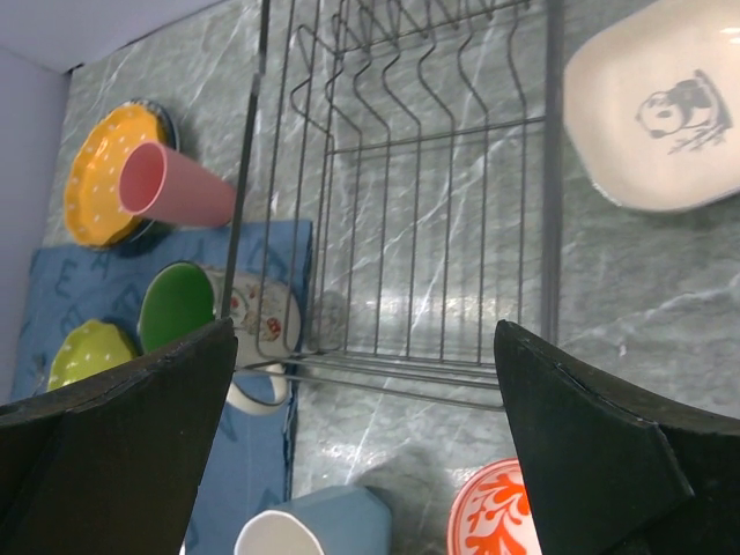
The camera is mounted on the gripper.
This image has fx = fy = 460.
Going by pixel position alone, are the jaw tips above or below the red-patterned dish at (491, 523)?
above
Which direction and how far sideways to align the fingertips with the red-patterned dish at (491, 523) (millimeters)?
86 to the right
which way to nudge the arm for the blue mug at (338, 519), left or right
left
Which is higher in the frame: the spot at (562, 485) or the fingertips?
the fingertips
